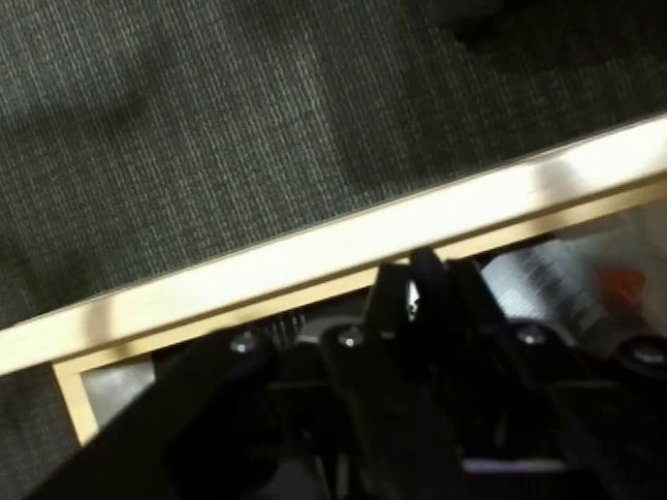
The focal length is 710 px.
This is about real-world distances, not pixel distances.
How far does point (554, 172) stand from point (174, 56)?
0.83 m

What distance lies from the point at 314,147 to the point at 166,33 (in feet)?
0.86

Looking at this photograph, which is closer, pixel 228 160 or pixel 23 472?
pixel 228 160

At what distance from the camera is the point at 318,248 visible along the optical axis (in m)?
0.25

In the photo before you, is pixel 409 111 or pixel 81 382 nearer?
pixel 81 382

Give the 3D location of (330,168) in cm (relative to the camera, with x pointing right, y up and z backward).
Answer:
(-0.5, 11.0, -95.5)

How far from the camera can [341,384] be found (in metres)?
0.11

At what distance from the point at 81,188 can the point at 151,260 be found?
0.483ft

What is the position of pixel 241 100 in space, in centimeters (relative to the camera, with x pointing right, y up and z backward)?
(-12.6, 20.5, -96.4)

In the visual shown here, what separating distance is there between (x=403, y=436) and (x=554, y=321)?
26.1 centimetres

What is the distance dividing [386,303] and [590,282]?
0.23 m

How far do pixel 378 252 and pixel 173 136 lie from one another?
0.80m

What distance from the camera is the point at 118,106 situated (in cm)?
99.1

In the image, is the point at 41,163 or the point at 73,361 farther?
the point at 41,163

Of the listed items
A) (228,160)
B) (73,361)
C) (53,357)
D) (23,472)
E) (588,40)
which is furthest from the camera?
(23,472)

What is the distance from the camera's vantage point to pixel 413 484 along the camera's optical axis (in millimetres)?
85

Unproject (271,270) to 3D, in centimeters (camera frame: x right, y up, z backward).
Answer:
(-2.2, -0.7, -25.2)

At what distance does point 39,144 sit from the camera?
3.333 feet

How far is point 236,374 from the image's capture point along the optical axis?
0.372 feet

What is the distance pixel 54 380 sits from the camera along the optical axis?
3.453 ft

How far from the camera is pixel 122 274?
1018mm

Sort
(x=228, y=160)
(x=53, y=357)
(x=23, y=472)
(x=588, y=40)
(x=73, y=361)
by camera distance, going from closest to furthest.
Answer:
1. (x=53, y=357)
2. (x=73, y=361)
3. (x=588, y=40)
4. (x=228, y=160)
5. (x=23, y=472)

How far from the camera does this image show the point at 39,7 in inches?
39.03
